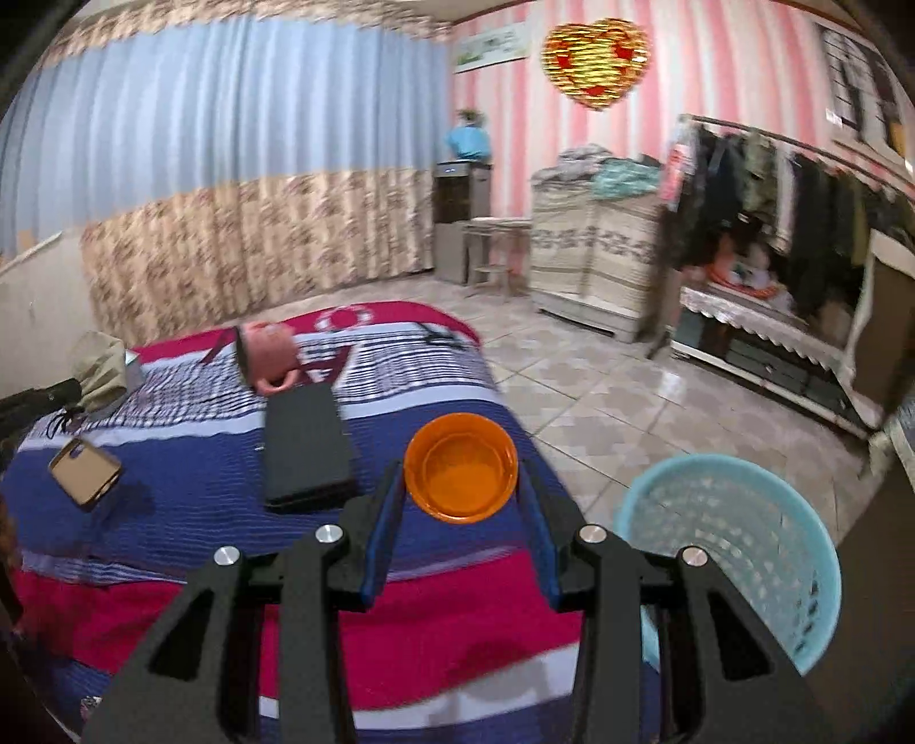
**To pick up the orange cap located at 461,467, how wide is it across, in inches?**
1.5 in

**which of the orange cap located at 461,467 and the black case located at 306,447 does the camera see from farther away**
the black case

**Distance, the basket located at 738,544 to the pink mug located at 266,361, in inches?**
22.7 in

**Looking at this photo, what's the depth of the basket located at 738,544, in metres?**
0.269 m

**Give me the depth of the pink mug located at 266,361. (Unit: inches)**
14.0 in

